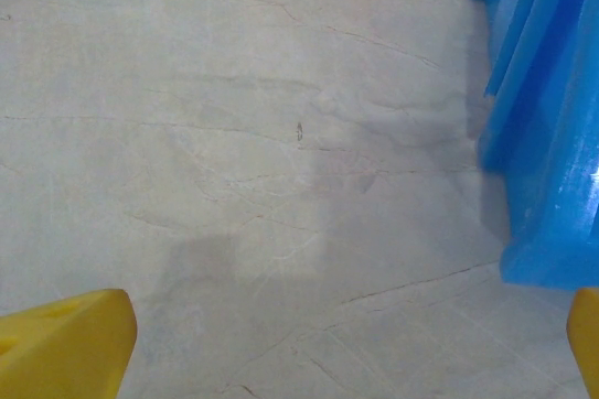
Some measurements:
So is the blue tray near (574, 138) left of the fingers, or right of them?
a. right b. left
a.

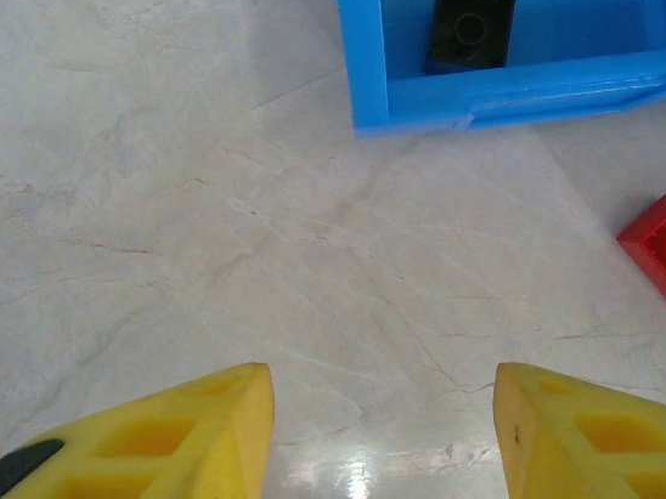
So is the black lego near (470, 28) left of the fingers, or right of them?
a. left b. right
b.

